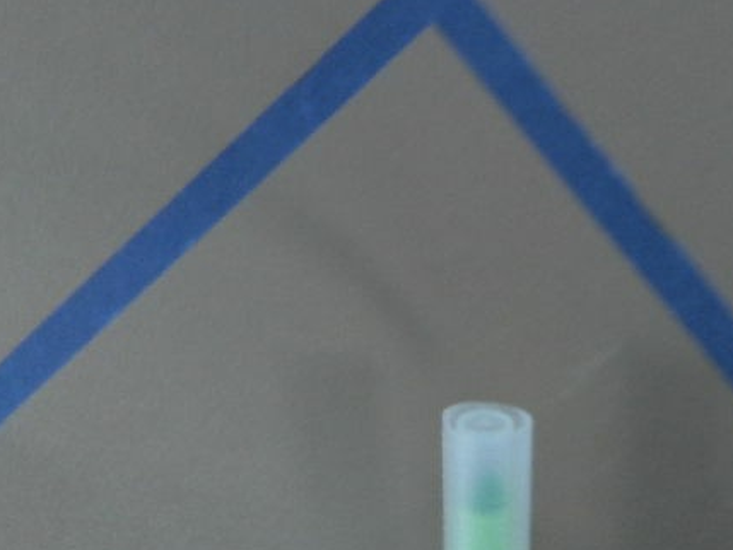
What depth would a depth sensor at the camera report for pixel (337, 386)?
A: 692 mm
B: 182 mm
C: 443 mm
D: 284 mm
Answer:
B
Along the viewing direction, how far away is pixel (166, 275)?
A: 181 mm
B: 276 mm
Answer:
A
Camera distance of pixel (436, 53)?
A: 353 mm
B: 165 mm
C: 241 mm
D: 517 mm
Answer:
B
